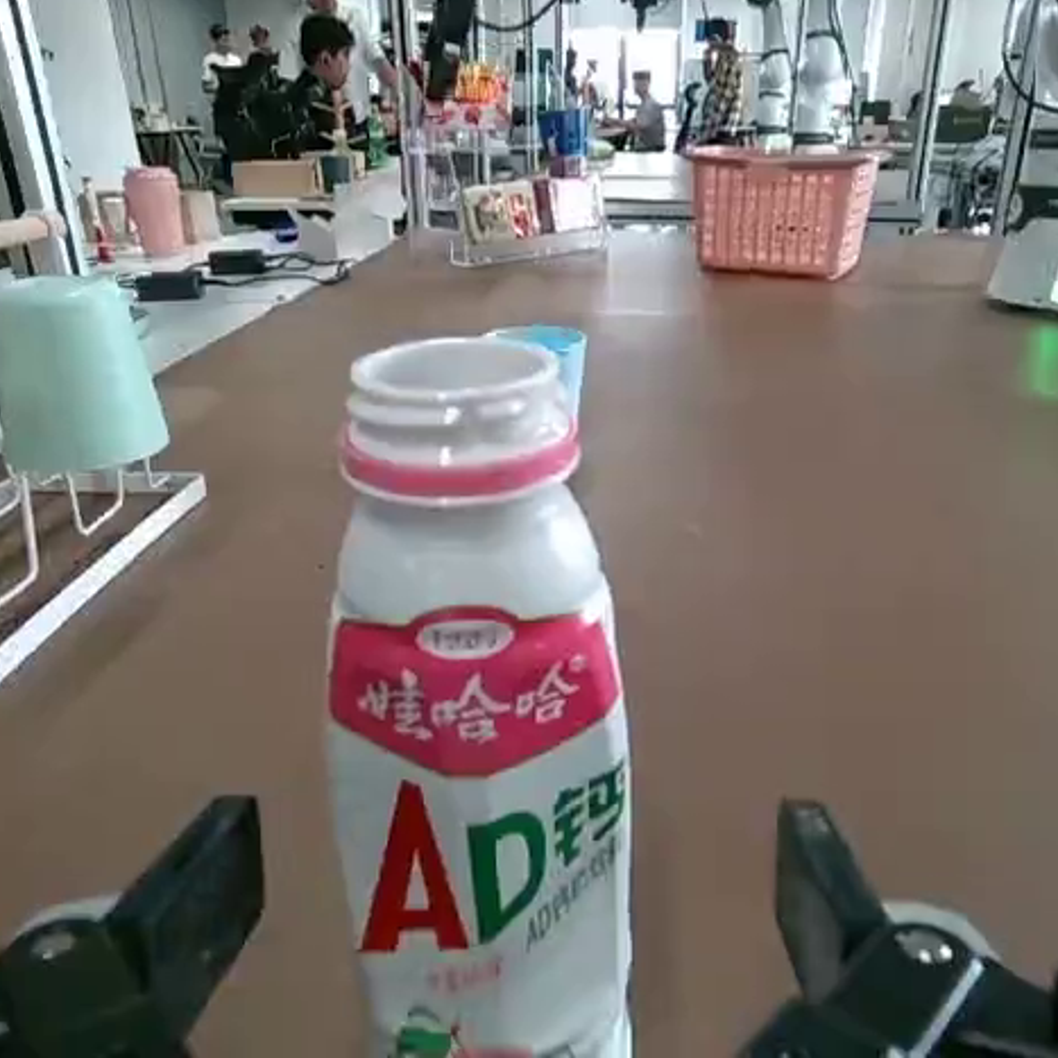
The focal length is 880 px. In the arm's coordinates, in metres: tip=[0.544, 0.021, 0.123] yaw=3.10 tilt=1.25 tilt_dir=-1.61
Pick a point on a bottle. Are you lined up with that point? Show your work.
Bottle: pixel (474, 696)
Going straight down, the gripper lands at: (526, 811)
Offset right in the picture ≈ -0.007 m
Offset up in the picture ≈ -0.003 m
Picture right, in the arm's axes = (cos(yaw), sin(yaw)) = (cos(3.10), sin(3.10)) = (-0.999, 0.042)
Picture up, in the arm's axes = (-sin(yaw), cos(yaw)) = (-0.042, -0.999)
Move = offset right * picture right + offset up * picture up = -0.007 * (-0.999, 0.042) + (-0.003) * (-0.042, -0.999) = (0.007, 0.003) m
Goal = tip + move = (0.544, 0.021) + (0.007, 0.003) = (0.551, 0.024) m
Length of the move = sqrt(0.007^2 + 0.003^2) = 0.008 m
Lined up (within 0.02 m)? 0.008 < 0.02, so yes
